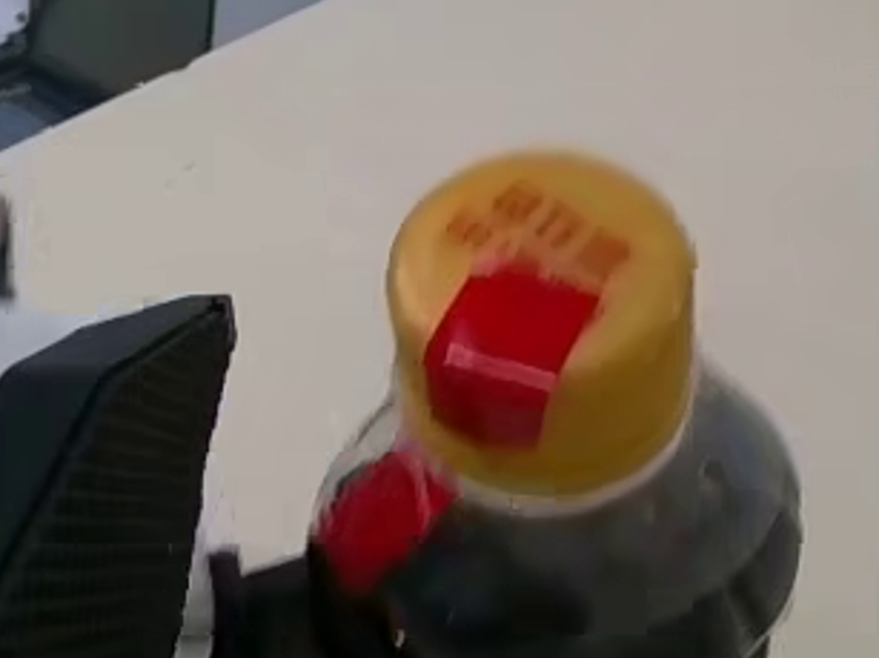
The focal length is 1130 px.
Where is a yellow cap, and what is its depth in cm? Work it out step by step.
Pixel: (582, 250)
Edge pixels: (536, 493), (543, 152)
Span in pixels = sqrt((543 - 536)^2 + (493 - 152)^2) = 341 px
Real span ≈ 3.4 cm
Distance = focal length * real span / span in pixels = 1130 * 3.4 / 341 = 11.3 cm
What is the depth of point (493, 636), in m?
0.122
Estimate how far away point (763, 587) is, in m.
0.132
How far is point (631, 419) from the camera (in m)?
0.108
